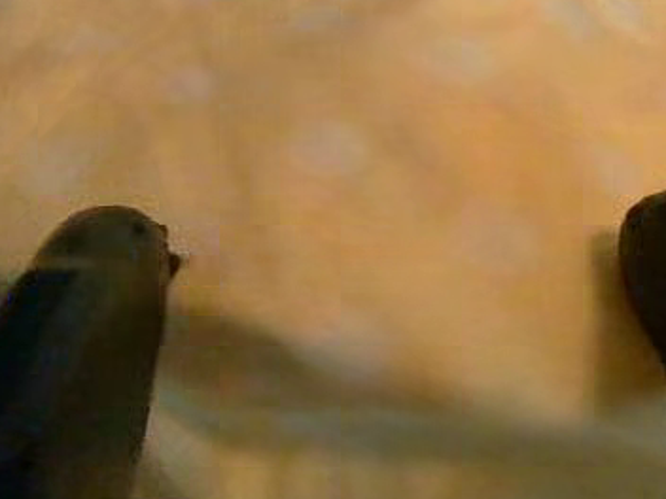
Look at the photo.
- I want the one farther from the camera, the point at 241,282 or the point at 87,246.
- the point at 241,282
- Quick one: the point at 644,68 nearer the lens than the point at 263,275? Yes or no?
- no
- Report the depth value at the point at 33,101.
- 12.7 centimetres
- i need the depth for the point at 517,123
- 11.7 centimetres
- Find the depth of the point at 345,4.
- 13.1 centimetres
